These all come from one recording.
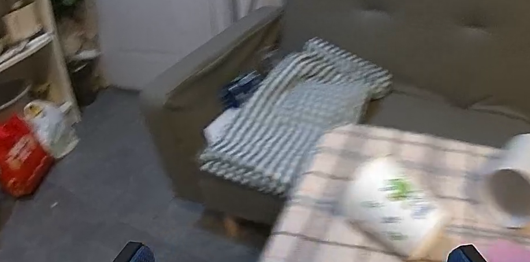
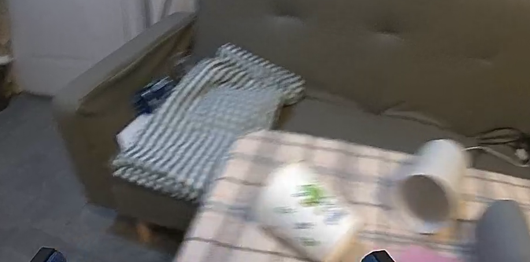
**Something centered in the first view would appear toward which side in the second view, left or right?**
left

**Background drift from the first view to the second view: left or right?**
left

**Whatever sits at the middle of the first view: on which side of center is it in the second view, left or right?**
left

